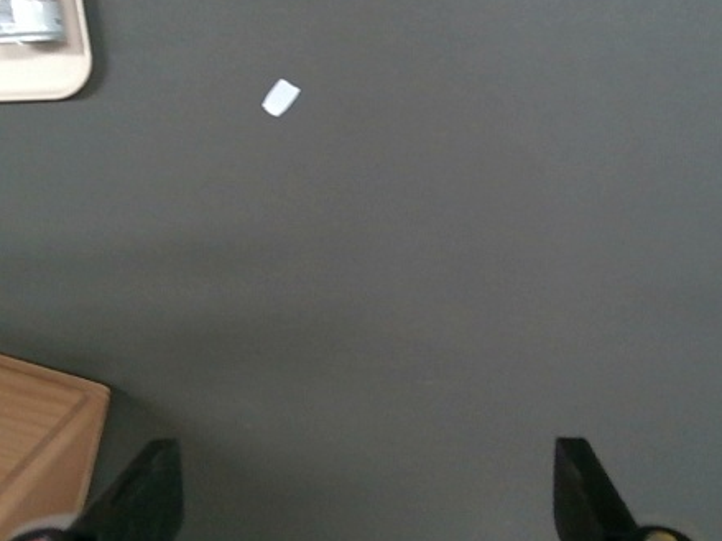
Of the surface at [663, 53] and the surface at [176, 383], which lies nearer to the camera? Use a full sentence.
Answer: Looking at the surface at [663, 53] and the surface at [176, 383], what sits nearer the lens is the surface at [663, 53].
Work out how far the surface at [40, 226] is from the camera's viewpoint. Use a full sentence.
Answer: Relative to the camera, the surface at [40, 226] sits at a depth of 56.5 centimeters.
how far away is the surface at [556, 471] from the camera in this shot
Use a full sentence.
Answer: In camera coordinates, the surface at [556, 471] has a depth of 13.9 centimeters.
